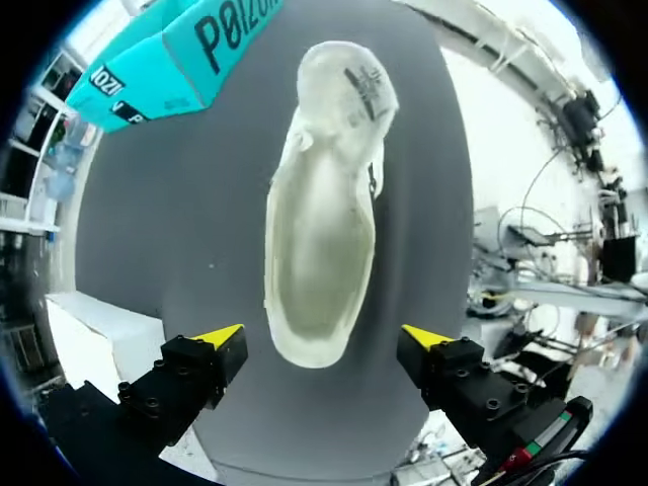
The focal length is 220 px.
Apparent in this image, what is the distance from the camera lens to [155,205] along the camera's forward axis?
0.717 ft

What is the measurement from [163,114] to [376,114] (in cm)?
33.5

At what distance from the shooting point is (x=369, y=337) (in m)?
0.230

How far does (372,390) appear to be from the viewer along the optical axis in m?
0.228

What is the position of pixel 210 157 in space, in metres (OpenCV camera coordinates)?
(-0.145, -0.115, 0.226)

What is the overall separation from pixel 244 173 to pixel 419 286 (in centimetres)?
24.7

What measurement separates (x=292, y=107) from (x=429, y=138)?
0.194 meters

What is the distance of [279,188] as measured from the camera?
13.0cm

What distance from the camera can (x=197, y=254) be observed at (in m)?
0.221

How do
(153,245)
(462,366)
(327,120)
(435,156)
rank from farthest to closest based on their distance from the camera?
(435,156), (153,245), (327,120), (462,366)

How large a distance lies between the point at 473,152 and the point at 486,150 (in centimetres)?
17.5

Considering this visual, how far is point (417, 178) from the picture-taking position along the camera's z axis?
24.2 centimetres

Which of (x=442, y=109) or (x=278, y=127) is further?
(x=442, y=109)

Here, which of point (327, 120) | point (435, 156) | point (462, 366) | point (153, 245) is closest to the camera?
point (462, 366)

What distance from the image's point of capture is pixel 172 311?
0.216 metres

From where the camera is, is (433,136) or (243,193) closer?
(243,193)

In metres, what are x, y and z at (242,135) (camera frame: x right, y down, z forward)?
(-0.103, -0.143, 0.229)

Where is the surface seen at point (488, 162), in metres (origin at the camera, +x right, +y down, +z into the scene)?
(1.150, -0.603, 1.082)

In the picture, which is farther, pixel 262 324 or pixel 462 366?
pixel 262 324

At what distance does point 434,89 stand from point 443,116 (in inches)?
2.57

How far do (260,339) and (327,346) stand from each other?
127 mm

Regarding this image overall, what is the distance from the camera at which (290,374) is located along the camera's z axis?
0.732ft

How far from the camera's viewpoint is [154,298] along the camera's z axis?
0.704 ft
